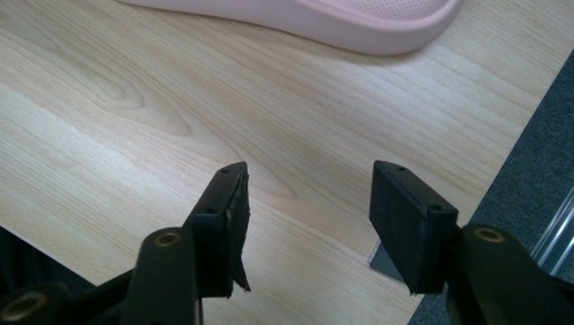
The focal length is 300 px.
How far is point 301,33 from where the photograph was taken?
0.179 metres

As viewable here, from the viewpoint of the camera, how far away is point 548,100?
0.809 m

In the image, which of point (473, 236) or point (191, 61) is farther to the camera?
point (191, 61)

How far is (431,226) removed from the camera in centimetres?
7.1

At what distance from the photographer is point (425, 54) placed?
0.186m

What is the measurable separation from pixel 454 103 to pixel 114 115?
220mm

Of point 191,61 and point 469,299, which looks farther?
point 191,61

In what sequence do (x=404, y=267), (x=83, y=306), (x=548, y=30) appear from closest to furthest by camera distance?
(x=83, y=306) < (x=404, y=267) < (x=548, y=30)

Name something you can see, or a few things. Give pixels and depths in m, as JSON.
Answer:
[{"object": "table", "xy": [136, 122], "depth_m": 0.193}]

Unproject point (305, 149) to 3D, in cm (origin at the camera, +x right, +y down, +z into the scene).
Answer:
(1.2, -0.8, 18.8)

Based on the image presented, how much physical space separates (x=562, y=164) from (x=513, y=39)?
34.43 inches

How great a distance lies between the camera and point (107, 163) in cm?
19.3

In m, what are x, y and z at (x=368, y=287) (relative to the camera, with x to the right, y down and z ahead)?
(0.052, 0.079, 0.185)

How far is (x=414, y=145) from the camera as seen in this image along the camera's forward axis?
18.5cm

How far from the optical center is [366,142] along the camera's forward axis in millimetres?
187

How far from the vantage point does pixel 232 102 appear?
190mm

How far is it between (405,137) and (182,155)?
14.4cm
